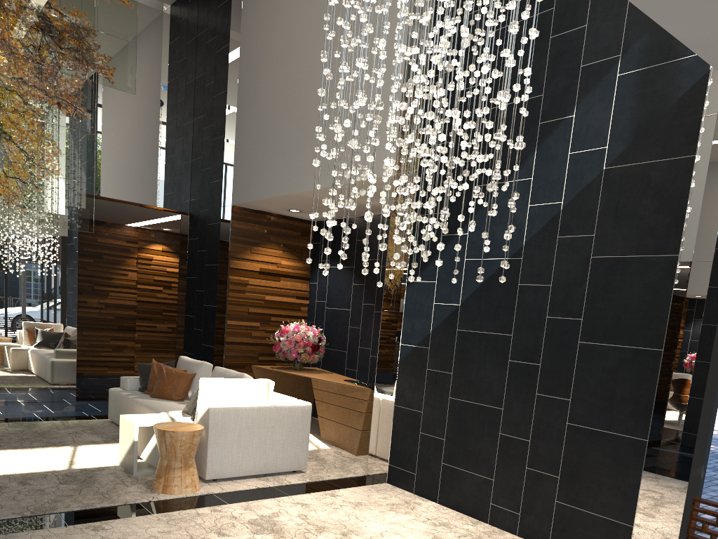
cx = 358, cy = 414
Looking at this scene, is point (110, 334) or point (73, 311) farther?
point (110, 334)

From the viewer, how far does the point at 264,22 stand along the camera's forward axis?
23.3 ft

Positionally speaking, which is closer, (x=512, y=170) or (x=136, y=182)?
(x=512, y=170)

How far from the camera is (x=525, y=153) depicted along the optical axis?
436 centimetres

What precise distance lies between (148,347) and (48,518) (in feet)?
27.3

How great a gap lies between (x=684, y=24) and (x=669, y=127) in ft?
4.02

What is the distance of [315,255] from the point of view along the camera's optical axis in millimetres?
8696

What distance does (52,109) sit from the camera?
22.5 ft

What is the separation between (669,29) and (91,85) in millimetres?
6703

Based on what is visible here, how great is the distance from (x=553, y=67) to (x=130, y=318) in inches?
367

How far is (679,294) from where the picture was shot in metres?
3.56

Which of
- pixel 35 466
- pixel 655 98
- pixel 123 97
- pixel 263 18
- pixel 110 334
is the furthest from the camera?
pixel 110 334

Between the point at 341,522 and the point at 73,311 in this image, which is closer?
the point at 341,522

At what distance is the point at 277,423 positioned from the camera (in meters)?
5.44

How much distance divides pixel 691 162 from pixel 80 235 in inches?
399

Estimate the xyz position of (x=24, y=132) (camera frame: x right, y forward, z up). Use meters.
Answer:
(-3.71, 6.72, 3.14)

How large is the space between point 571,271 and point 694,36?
1.68 meters

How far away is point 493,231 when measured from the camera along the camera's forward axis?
460 cm

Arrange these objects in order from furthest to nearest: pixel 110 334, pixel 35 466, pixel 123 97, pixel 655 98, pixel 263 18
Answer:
pixel 110 334 > pixel 123 97 > pixel 263 18 > pixel 35 466 > pixel 655 98

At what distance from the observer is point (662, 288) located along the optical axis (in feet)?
11.9

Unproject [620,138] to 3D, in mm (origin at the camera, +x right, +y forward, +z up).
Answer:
(1648, 3805, 1737)

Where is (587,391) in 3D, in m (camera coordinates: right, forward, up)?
(1.52, 4.04, 0.16)

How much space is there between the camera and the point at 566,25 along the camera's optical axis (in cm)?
407
